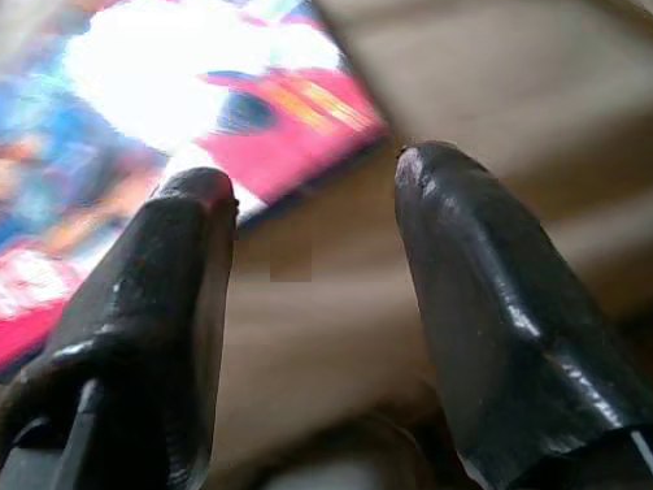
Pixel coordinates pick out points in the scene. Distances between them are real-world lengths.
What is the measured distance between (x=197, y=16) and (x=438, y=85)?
0.116 metres

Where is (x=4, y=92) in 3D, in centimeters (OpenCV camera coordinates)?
(-17.0, -8.0, 26.4)

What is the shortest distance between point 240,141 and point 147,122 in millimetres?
51

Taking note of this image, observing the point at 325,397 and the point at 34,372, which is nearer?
the point at 34,372

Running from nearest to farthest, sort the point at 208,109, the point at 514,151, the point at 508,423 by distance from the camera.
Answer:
the point at 508,423 < the point at 514,151 < the point at 208,109

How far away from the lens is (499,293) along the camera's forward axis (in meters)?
0.060

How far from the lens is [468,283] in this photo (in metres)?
0.066

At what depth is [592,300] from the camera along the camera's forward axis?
0.061 meters

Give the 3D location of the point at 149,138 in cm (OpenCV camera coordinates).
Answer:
(-7.7, -4.6, 21.9)

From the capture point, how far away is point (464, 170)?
0.263 ft

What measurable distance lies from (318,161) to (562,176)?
8.3 cm

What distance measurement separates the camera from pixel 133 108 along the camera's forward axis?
0.750ft

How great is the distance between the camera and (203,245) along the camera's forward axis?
6.7 centimetres

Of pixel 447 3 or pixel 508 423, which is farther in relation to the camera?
pixel 447 3

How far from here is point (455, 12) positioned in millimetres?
185

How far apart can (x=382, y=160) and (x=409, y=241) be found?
0.311 ft

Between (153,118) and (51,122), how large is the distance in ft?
0.202

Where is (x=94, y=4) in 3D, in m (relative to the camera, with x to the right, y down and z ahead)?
(-0.121, -0.124, 0.263)

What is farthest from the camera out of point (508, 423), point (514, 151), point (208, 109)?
point (208, 109)

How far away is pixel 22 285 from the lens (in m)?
0.221

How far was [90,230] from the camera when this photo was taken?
216 mm

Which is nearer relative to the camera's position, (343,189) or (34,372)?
(34,372)

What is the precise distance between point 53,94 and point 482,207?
24.7 cm
